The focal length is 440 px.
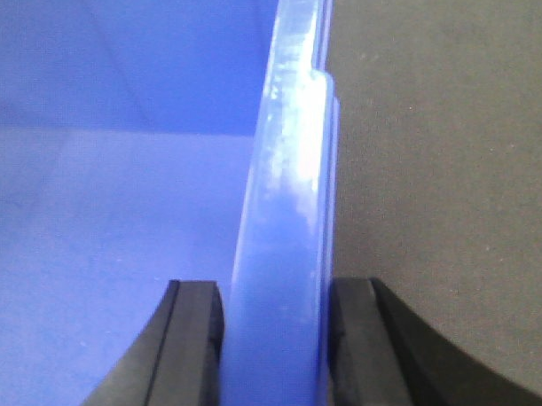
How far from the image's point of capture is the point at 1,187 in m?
0.335

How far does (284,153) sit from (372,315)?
4.9 cm

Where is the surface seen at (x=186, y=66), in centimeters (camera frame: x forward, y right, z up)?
(27.5, -5.3, 8.6)

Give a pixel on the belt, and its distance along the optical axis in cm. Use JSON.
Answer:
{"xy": [446, 168], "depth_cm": 50.1}

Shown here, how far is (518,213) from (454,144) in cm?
10.5

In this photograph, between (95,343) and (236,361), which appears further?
(95,343)

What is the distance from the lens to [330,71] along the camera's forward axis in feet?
1.966

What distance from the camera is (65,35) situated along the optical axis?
0.865 ft

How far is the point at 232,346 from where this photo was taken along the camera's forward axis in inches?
3.81

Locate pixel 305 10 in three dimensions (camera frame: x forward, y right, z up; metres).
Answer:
(0.153, 0.012, 0.068)

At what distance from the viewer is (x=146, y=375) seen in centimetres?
7.7

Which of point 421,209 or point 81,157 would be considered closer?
point 81,157

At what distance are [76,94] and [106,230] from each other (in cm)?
10.1

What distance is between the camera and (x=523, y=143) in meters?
0.515

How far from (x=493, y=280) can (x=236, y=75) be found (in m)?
0.325

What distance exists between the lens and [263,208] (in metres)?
0.112

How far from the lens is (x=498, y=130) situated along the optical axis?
0.526 meters

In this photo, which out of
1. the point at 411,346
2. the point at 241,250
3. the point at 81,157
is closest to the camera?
the point at 411,346
